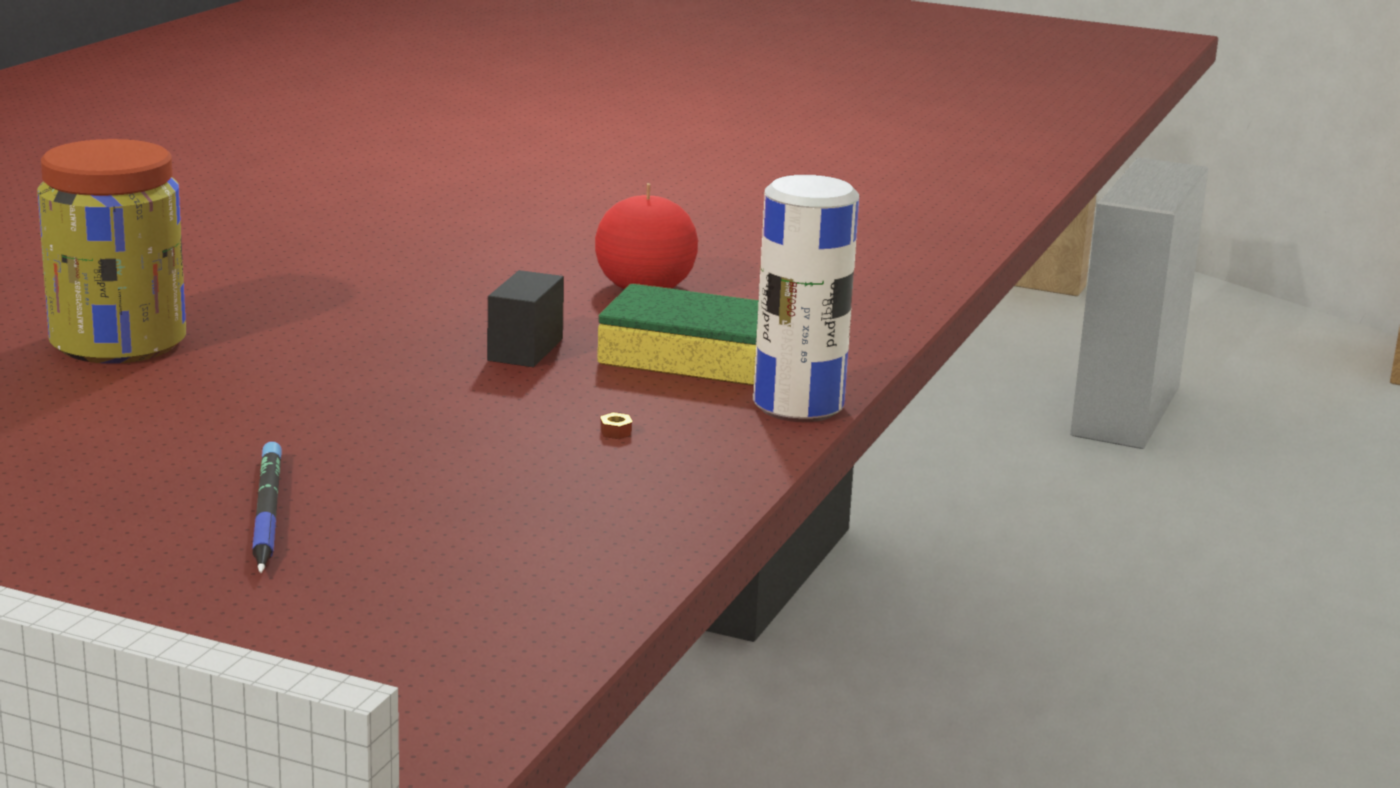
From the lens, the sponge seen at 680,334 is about 1.26 m away.
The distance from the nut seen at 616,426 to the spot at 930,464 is 2.36 m.
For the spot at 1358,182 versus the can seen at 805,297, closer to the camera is the can seen at 805,297.
